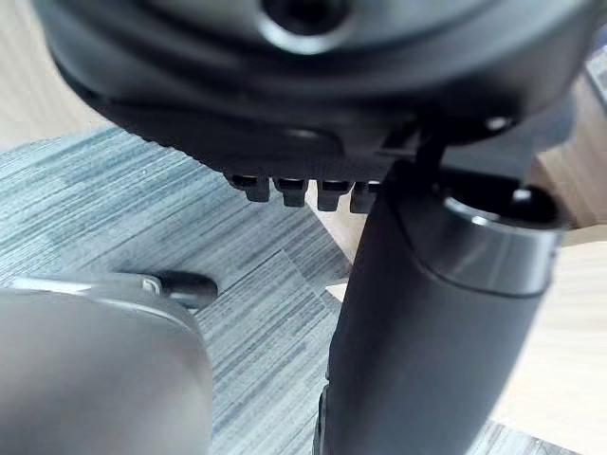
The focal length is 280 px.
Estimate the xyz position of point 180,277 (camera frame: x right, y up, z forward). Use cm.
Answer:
(-25.7, -6.8, 54.0)

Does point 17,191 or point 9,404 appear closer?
point 9,404

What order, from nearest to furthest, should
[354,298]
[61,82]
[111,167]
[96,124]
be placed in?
[354,298] → [61,82] → [96,124] → [111,167]

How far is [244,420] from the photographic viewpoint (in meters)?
0.545

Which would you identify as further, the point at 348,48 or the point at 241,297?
the point at 241,297

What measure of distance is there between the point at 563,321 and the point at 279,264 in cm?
46.7

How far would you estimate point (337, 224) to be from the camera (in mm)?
627

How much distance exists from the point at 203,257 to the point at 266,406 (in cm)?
32.3

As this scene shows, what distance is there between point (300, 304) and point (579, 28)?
60.9 cm

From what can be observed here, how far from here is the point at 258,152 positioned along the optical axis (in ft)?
0.201

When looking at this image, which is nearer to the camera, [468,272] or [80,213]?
[468,272]

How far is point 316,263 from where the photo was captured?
0.643 meters

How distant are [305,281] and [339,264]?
90 mm

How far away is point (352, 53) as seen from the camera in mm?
39

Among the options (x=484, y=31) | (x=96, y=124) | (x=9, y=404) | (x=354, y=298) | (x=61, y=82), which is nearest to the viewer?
(x=484, y=31)

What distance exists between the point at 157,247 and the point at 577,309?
62.2 centimetres

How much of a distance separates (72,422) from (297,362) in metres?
0.479

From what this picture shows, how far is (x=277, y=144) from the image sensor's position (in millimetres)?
55

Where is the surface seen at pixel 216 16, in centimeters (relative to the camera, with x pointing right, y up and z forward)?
(-1.3, 3.0, 3.7)

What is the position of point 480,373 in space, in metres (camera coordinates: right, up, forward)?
(0.028, -0.022, 0.047)

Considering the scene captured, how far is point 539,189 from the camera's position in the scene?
50mm

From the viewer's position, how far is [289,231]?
2.069 ft

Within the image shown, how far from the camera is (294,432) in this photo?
57.3cm
